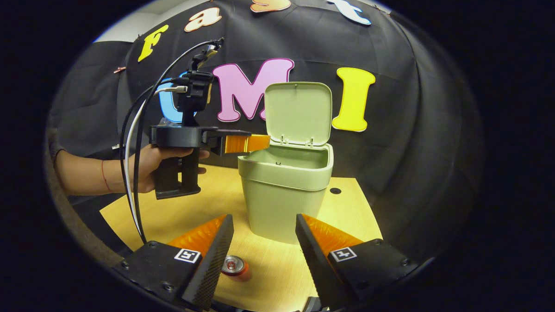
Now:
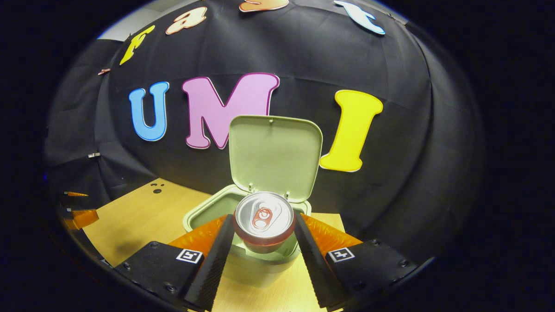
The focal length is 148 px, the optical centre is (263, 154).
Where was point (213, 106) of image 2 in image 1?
[242, 85]
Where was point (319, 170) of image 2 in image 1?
[332, 129]
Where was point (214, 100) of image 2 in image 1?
[243, 80]
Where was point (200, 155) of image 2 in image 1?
[231, 127]
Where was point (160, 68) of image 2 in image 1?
[186, 60]
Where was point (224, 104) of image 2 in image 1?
[251, 83]
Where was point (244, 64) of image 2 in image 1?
[263, 52]
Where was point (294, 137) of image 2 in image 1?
[312, 95]
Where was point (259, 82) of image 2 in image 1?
[278, 65]
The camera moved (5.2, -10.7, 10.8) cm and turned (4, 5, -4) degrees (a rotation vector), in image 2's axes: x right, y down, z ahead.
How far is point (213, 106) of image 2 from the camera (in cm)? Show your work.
Same point in image 1: (242, 85)
Lens distortion: too large to triangulate
Depth ≈ 45.0 cm
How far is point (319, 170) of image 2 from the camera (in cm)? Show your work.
Same point in image 1: (332, 129)
Lens distortion: too large to triangulate
Depth ≈ 47.2 cm
